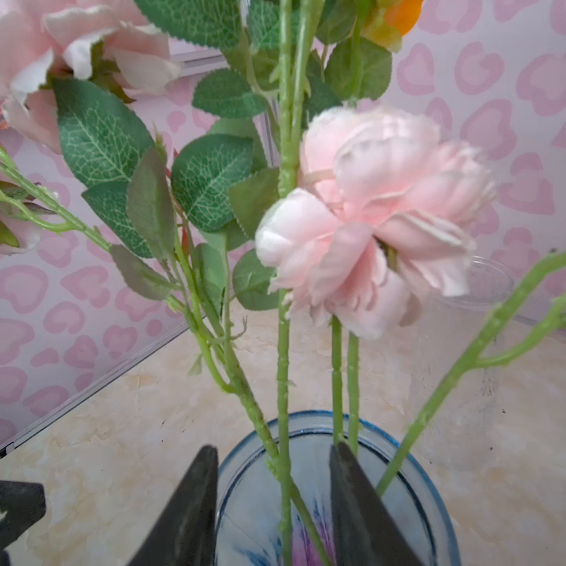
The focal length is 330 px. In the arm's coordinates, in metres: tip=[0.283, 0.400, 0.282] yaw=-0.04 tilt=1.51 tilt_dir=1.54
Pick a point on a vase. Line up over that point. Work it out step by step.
Vase: pixel (249, 488)
Going straight down, the gripper lands: below the picture
Gap right in the picture ≈ -0.021 m
Gap up in the picture ≈ 0.031 m
Picture right, in the arm's axes = (cos(yaw), sin(yaw)) = (cos(-0.04), sin(-0.04)) = (0.999, -0.040)
Picture up, in the arm's axes = (-sin(yaw), cos(yaw)) = (0.040, 0.999)
Move = gap right × picture right + gap up × picture up = -0.021 × (0.999, -0.040) + 0.031 × (0.040, 0.999) = (-0.020, 0.032) m
Goal = tip + move = (0.283, 0.400) + (-0.020, 0.032) = (0.263, 0.432) m
Length of the move = √((-0.020)² + 0.032²) = 0.038 m
Lined up before the move (within 0.02 m)? 0.038 ≥ 0.02, so no
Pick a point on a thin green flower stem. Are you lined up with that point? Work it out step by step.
Thin green flower stem: pixel (337, 429)
Going straight down, the gripper lands: below the picture
Gap right in the picture ≈ 0.024 m
Gap up in the picture ≈ 0.042 m
Picture right, in the arm's axes = (cos(yaw), sin(yaw)) = (cos(-0.04), sin(-0.04)) = (0.999, -0.040)
Picture up, in the arm's axes = (-sin(yaw), cos(yaw)) = (0.040, 0.999)
Move = gap right × picture right + gap up × picture up = 0.024 × (0.999, -0.040) + 0.042 × (0.040, 0.999) = (0.026, 0.041) m
Goal = tip + move = (0.283, 0.400) + (0.026, 0.041) = (0.309, 0.441) m
Length of the move = √(0.026² + 0.041²) = 0.049 m
Lined up (within 0.02 m)? 0.049 ≥ 0.02, so no
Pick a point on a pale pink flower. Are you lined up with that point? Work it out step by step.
Pale pink flower: pixel (29, 28)
Going straight down, the gripper lands: below the picture
Gap right in the picture ≈ -0.060 m
Gap up in the picture ≈ 0.081 m
Picture right, in the arm's axes = (cos(yaw), sin(yaw)) = (cos(-0.04), sin(-0.04)) = (0.999, -0.040)
Picture up, in the arm's axes = (-sin(yaw), cos(yaw)) = (0.040, 0.999)
Move = gap right × picture right + gap up × picture up = -0.060 × (0.999, -0.040) + 0.081 × (0.040, 0.999) = (-0.057, 0.083) m
Goal = tip + move = (0.283, 0.400) + (-0.057, 0.083) = (0.226, 0.483) m
Length of the move = √((-0.057)² + 0.083²) = 0.101 m
Lined up (within 0.02 m)? 0.101 ≥ 0.02, so no
